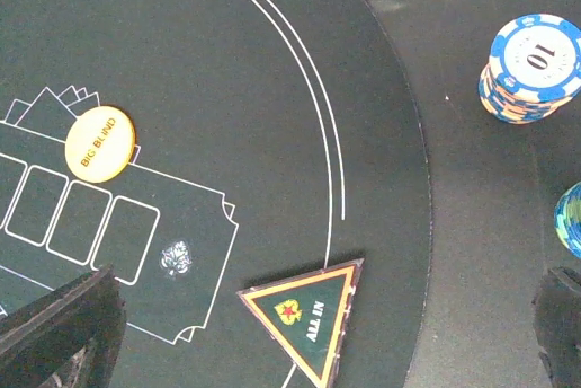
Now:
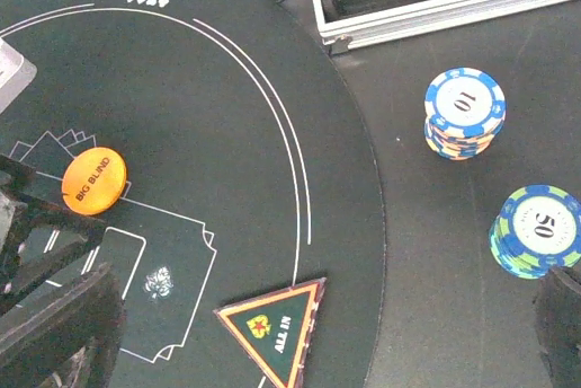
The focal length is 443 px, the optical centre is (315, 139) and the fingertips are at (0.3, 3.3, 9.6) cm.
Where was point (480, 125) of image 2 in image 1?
[560, 87]
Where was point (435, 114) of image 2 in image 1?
[502, 72]
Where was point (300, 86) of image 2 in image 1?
[330, 34]
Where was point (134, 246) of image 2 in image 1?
[147, 218]
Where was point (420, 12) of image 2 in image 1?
out of view
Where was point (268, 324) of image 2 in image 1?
[299, 309]
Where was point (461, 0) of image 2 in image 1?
out of view
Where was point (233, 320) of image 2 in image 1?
[260, 304]
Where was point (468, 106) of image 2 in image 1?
[545, 63]
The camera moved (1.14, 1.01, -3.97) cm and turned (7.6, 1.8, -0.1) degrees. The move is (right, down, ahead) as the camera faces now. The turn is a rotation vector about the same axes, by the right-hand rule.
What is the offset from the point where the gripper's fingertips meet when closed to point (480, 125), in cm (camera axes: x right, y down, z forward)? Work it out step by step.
In image 1: (560, 87)
Lens distortion: small
Corrected for the turn = (560, 87) rotated by (-7.6, -1.8, 0.1) degrees = (541, 147)
Disparity in x = 541 - 480 = 61 px
Pixels from centre = 541 - 315 = 226 px
Depth = (focal length * move right - pixels from centre * move ahead) / disparity = (443 * 1.14 - 226 * (-3.97)) / 61 = (505.02 - (-897.22)) / 61 = 1402.24 / 61 = 23.0 cm
Right of the camera = (x - centre x) * depth / focal length = (480 - 315) * 23.0 / 443 = 8.6 cm
Down from the camera = (y - centre y) * depth / focal length = (125 - 139) * 23.0 / 443 = -0.7 cm
From the fingertips = (right, down, depth) - fingertips = (8.6, -0.7, 23.0) - (0.3, 3.3, 9.6) = (8.3, -4.0, 13.4) cm
Between the fingers? no
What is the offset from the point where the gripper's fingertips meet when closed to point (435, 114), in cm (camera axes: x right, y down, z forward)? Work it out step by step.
In image 1: (502, 72)
Lens distortion: small
Corrected for the turn = (502, 72) rotated by (-7.6, -1.8, 0.1) degrees = (484, 132)
Disparity in x = 484 - 435 = 49 px
Pixels from centre = 484 - 315 = 169 px
Depth = (focal length * move right - pixels from centre * move ahead) / disparity = (443 * 1.14 - 169 * (-3.97)) / 49 = (505.02 - (-670.93)) / 49 = 1175.95 / 49 = 24.0 cm
Right of the camera = (x - centre x) * depth / focal length = (435 - 315) * 24.0 / 443 = 6.5 cm
Down from the camera = (y - centre y) * depth / focal length = (114 - 139) * 24.0 / 443 = -1.4 cm
From the fingertips = (right, down, depth) - fingertips = (6.5, -1.4, 24.0) - (0.3, 3.3, 9.6) = (6.2, -4.7, 14.4) cm
Between the fingers? no
